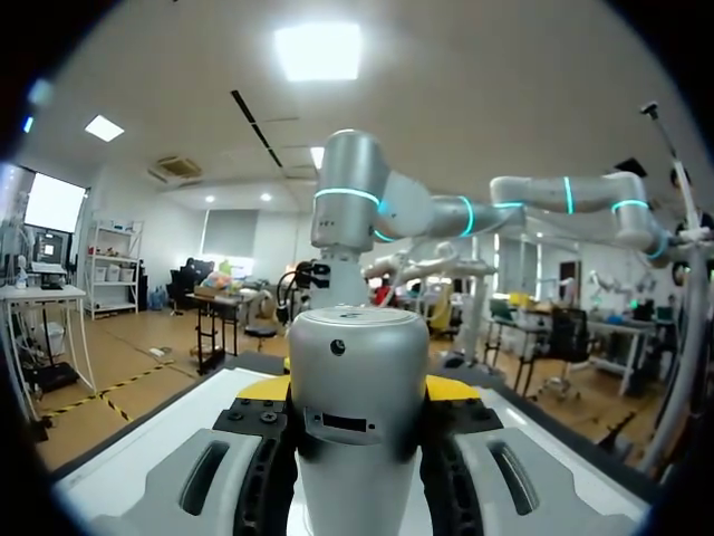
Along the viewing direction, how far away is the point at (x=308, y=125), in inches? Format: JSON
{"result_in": 86.3}
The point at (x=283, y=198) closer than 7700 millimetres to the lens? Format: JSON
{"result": true}
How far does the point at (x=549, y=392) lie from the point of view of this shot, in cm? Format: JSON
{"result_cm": 170.0}
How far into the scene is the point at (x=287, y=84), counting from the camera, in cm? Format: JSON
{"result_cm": 150.0}
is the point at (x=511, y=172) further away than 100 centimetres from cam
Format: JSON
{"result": true}
